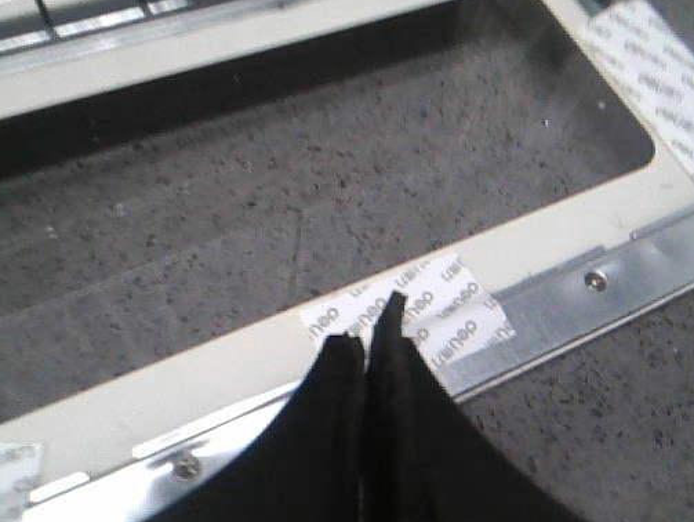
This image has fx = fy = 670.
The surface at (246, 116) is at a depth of 255 millimeters.
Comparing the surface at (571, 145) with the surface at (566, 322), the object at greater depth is the surface at (571, 145).
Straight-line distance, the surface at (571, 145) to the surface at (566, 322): 98 millimeters.
